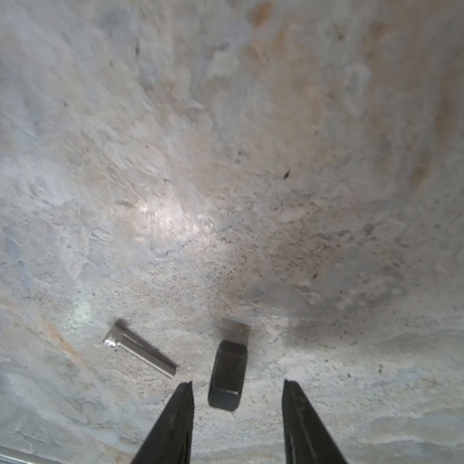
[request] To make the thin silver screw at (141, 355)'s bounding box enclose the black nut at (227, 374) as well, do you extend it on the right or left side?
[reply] right
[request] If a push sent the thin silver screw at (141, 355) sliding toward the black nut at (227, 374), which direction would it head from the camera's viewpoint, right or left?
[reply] right
